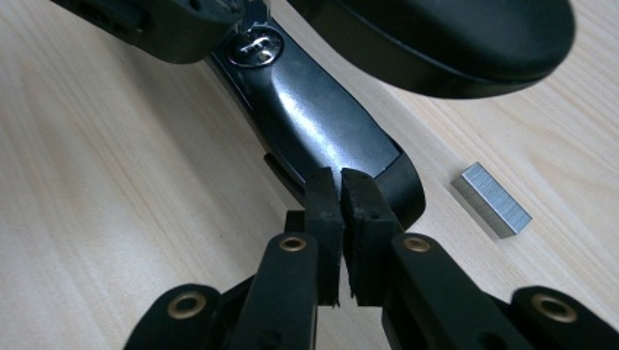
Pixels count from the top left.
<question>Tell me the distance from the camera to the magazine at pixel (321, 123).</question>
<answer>approx. 14.0 cm</answer>
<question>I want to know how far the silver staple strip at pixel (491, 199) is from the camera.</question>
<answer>approx. 14.0 cm</answer>
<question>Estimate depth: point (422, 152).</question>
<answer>approx. 15.7 cm</answer>
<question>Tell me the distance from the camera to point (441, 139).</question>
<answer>approx. 16.2 cm</answer>
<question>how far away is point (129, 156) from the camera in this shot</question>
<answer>approx. 14.1 cm</answer>
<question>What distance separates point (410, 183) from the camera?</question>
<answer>approx. 13.6 cm</answer>
